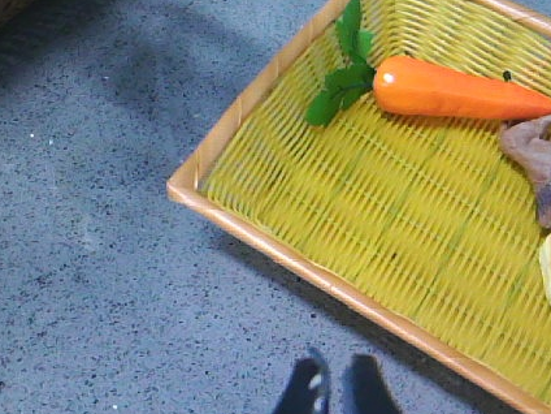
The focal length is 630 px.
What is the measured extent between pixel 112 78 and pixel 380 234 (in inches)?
9.26

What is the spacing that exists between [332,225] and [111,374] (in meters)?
0.16

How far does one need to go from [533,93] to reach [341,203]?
16.7cm

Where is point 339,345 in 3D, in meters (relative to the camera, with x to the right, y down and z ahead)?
(0.039, 0.085, 0.386)

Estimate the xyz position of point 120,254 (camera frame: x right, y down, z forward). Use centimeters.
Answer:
(-9.8, 3.0, 41.3)

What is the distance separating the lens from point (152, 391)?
14.40 inches

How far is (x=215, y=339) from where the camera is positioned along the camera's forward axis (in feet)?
1.26

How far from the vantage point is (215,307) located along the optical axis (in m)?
0.40

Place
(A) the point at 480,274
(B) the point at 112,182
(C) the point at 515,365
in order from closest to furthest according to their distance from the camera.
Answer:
(C) the point at 515,365 → (A) the point at 480,274 → (B) the point at 112,182

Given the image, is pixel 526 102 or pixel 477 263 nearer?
pixel 477 263

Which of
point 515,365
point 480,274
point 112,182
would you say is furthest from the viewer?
point 112,182

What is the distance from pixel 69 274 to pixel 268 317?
124 mm

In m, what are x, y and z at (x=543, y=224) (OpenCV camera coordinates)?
(0.180, 0.012, 0.415)

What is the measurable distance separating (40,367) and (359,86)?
0.28 metres

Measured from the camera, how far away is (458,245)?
0.42 m

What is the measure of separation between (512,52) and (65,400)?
0.39m

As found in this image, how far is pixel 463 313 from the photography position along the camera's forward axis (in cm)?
39.2

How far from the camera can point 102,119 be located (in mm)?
474

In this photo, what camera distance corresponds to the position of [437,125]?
480 millimetres

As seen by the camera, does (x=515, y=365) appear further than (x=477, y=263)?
No

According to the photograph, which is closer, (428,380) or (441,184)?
(428,380)

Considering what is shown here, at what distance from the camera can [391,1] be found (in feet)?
1.64

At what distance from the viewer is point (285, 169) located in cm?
43.6
